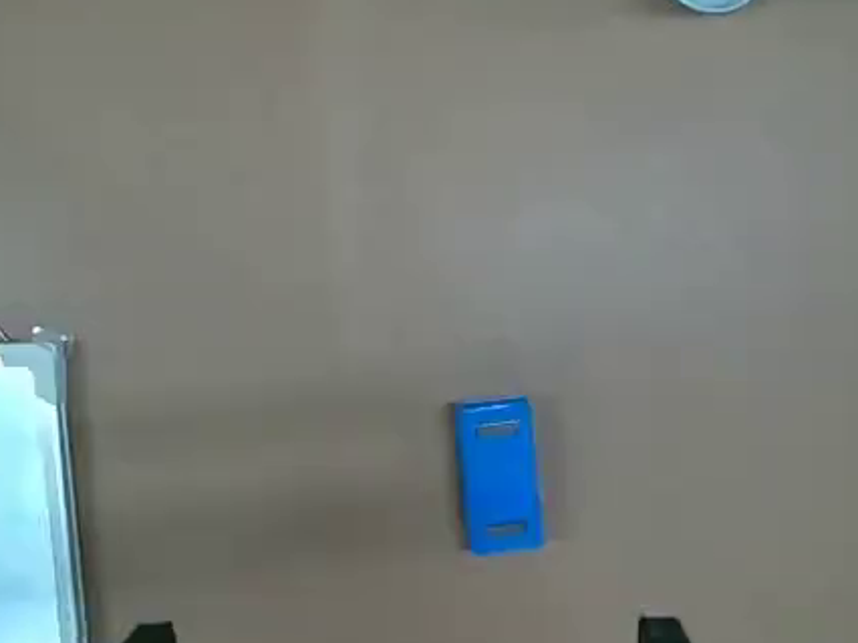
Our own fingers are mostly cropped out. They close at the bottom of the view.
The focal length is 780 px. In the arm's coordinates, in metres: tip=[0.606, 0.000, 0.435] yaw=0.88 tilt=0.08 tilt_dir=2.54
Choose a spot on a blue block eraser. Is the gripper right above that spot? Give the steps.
Blue block eraser: pixel (492, 428)
Where the gripper would land: (452, 401)
Gap right in the image ≈ 0.028 m
Gap up in the image ≈ -0.015 m
Image right, in the arm's axes = (cos(yaw), sin(yaw)) = (cos(0.88), sin(0.88)) = (0.637, 0.771)
Image up, in the arm's axes = (-sin(yaw), cos(yaw)) = (-0.771, 0.637)
Move = gap right * image right + gap up * image up = 0.028 * (0.637, 0.771) + (-0.015) * (-0.771, 0.637) = (0.029, 0.012) m
Target = tip + move = (0.606, 0.000) + (0.029, 0.012) = (0.635, 0.012) m
Length of the move = sqrt(0.029^2 + 0.012^2) = 0.031 m
Lined up (within 0.02 m)? 0.031 >= 0.02, so no
